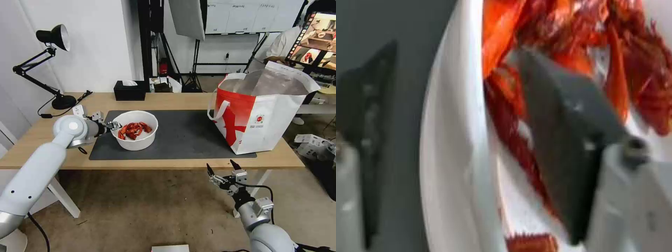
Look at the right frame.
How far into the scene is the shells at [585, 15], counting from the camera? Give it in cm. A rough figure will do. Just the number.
19

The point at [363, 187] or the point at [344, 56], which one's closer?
point at [363, 187]

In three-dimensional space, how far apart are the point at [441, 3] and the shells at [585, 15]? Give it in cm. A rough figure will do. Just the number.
8

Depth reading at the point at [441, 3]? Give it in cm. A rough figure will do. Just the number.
20

